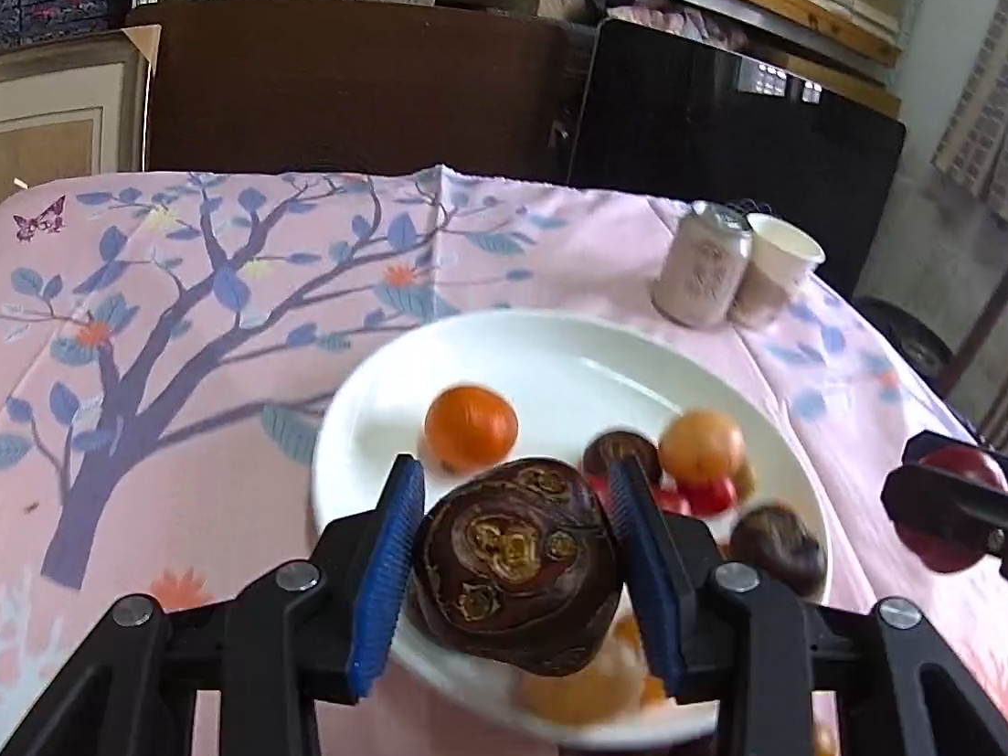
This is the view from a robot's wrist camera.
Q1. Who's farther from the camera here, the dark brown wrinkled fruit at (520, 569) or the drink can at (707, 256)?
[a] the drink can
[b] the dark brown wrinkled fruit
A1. a

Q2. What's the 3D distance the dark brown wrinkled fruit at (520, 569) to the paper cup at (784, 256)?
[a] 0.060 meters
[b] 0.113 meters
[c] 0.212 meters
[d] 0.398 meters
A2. d

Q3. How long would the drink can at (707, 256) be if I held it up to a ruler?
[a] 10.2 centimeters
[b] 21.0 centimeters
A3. a

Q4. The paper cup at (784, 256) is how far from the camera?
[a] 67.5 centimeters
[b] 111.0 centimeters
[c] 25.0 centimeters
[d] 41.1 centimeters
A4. d

